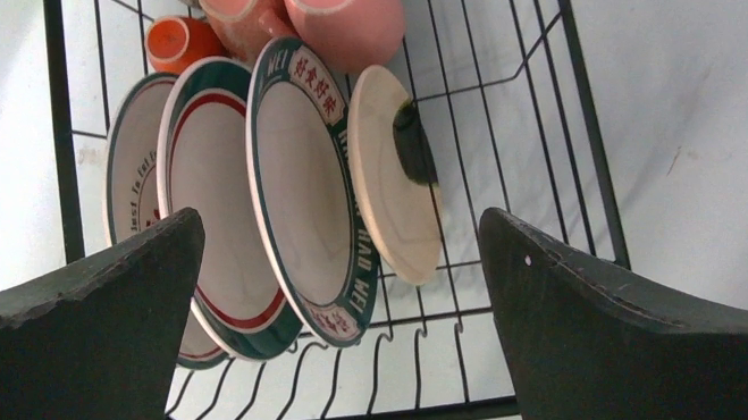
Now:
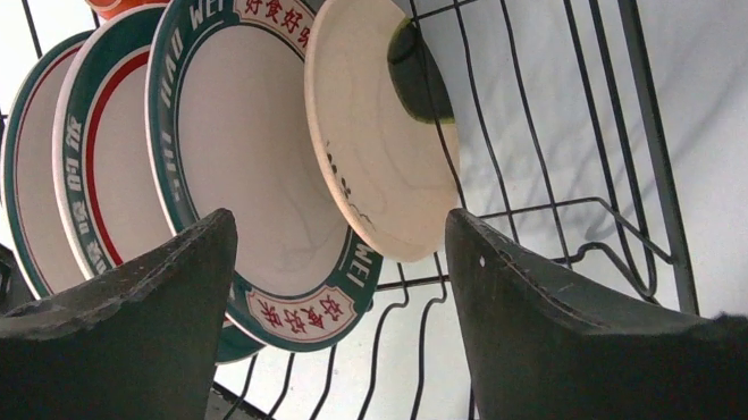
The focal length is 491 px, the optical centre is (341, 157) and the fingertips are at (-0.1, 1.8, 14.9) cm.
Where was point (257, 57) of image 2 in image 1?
[296, 112]
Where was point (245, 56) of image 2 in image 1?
[290, 109]
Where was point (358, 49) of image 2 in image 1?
[379, 111]
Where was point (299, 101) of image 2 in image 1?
[324, 149]
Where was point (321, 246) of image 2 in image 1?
[331, 276]
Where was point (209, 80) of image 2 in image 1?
[269, 118]
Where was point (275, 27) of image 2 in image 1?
[309, 91]
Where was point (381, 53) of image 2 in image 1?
[391, 120]
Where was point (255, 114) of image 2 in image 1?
[293, 154]
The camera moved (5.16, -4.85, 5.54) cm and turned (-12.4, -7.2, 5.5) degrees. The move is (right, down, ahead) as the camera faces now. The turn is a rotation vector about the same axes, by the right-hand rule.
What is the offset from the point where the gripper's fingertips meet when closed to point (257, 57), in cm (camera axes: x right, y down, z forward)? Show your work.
Match in image 1: (296, 112)
Lens distortion: small
Corrected for the turn = (296, 112) rotated by (12.4, 7.2, -5.5) degrees = (348, 3)
Parallax in x = 348 - 257 = 91 px
Pixels from centre = 348 - 341 = 7 px
Depth = (focal length · move right - pixels from centre · move ahead) / parallax = (491 · 5.16 - 7 · 5.54) / 91 = (2533.56 - 38.78) / 91 = 2494.78 / 91 = 27.4 cm
Right of the camera = (x - centre x) · depth / focal length = (257 - 341) · 27.4 / 491 = -4.7 cm
Down from the camera = (y - centre y) · depth / focal length = (57 - 157) · 27.4 / 491 = -5.6 cm
Offset = (right, down, depth) - fingertips = (-4.7, -5.6, 27.4) - (-0.1, 1.8, 14.9) = (-4.6, -7.4, 12.5) cm
Is that point where the fingertips would close? no
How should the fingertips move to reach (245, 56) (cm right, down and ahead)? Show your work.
Match in image 1: (290, 109)
Lens distortion: small
Corrected for the turn = (290, 109) rotated by (12.4, 7.2, -5.5) degrees = (341, 1)
Parallax in x = 341 - 245 = 96 px
Pixels from centre = 341 - 341 = 0 px
Depth = (focal length · move right - pixels from centre · move ahead) / parallax = (491 · 5.16 - 0 · 5.54) / 96 = (2533.56 - 0) / 96 = 2533.56 / 96 = 26.4 cm
Right of the camera = (x - centre x) · depth / focal length = (245 - 341) · 26.4 / 491 = -5.2 cm
Down from the camera = (y - centre y) · depth / focal length = (56 - 157) · 26.4 / 491 = -5.4 cm
Offset = (right, down, depth) - fingertips = (-5.2, -5.4, 26.4) - (-0.1, 1.8, 14.9) = (-5.1, -7.2, 11.5) cm
Is that point where the fingertips would close? no
